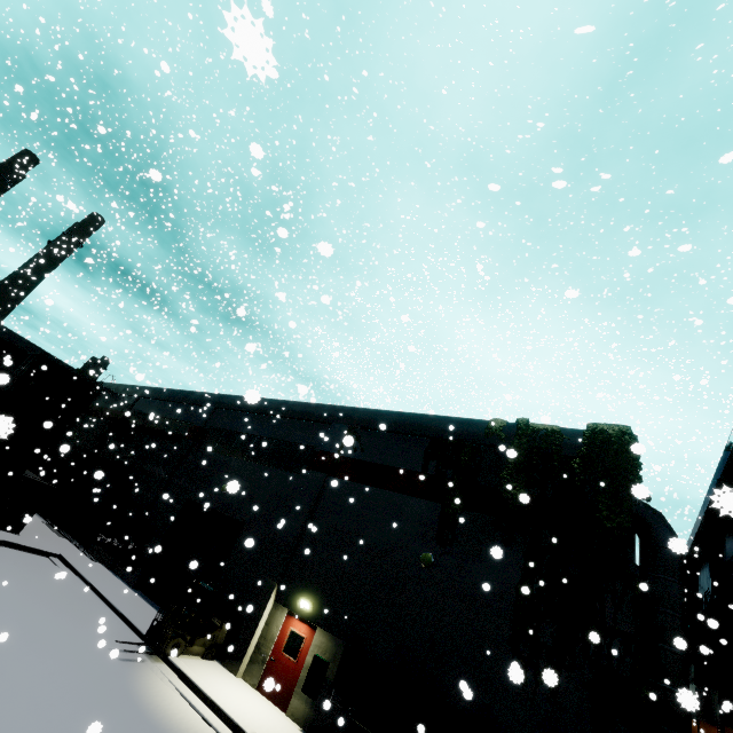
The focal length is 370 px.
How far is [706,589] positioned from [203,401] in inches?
1525

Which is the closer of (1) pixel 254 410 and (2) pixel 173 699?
(2) pixel 173 699

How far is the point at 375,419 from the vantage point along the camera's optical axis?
1673 cm

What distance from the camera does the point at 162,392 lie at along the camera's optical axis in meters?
28.6

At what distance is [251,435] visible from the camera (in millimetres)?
20703

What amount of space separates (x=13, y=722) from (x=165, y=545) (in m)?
12.8

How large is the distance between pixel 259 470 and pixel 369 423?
6.42 meters

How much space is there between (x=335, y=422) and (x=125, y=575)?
13.2m

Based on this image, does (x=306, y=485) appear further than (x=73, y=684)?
Yes

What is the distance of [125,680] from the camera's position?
993cm

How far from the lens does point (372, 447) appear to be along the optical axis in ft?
52.9

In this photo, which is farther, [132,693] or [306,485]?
[306,485]

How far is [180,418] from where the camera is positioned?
25.3 metres

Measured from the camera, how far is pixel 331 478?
635 inches

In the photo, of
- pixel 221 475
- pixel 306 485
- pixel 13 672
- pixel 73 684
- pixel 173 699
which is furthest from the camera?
pixel 221 475

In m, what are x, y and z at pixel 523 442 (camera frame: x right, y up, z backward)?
(5.49, -2.65, -12.77)

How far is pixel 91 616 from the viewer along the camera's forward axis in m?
13.1

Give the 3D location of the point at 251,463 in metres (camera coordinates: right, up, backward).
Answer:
(-6.02, -5.06, -19.16)

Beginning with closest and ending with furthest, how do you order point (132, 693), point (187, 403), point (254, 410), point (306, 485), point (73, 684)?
point (73, 684) → point (132, 693) → point (306, 485) → point (254, 410) → point (187, 403)

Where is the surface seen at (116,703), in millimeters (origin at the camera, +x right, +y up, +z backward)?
(-5985, -8067, -8766)

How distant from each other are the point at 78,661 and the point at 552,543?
44.5ft

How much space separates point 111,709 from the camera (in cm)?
848

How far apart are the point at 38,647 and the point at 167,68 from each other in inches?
543
